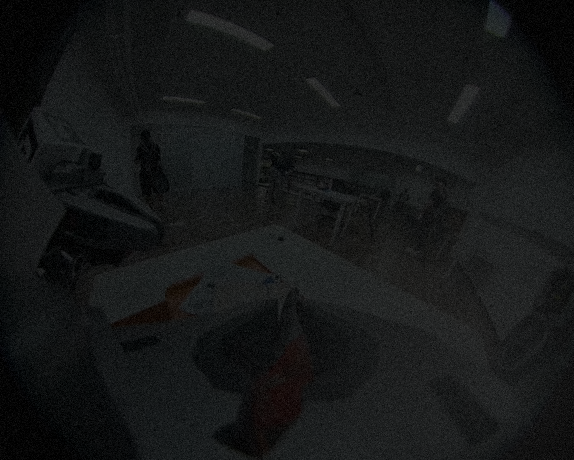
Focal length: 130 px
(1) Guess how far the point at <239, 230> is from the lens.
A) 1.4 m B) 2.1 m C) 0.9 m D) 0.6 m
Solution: B)
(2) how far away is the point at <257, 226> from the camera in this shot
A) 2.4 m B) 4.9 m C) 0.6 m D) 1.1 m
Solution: A)
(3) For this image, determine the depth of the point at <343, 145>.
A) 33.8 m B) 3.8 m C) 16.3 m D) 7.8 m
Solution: B)
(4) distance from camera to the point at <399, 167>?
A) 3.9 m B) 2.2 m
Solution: A)
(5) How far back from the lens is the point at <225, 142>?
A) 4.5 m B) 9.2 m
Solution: A)
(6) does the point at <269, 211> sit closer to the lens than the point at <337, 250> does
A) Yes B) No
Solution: B)
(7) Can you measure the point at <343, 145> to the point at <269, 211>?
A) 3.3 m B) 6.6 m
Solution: A)
